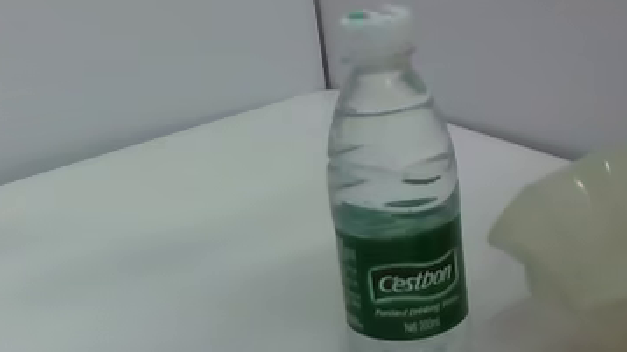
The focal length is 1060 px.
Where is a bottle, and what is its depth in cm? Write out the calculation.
Pixel: (394, 228)
Opposite edges: (330, 204), (459, 192)
Size in the image = √((459 − 330)² + (204 − 192)²) = 130 px
Real size ≈ 5.8 cm
Distance from the camera = focal length × real size ÷ size in the image = 1060 × 5.8 ÷ 130 = 47.3 cm
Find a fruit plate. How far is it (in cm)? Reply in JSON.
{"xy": [603, 247], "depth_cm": 57.0}
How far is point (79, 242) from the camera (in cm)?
76.5
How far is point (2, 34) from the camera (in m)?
0.891
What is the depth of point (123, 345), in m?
0.608
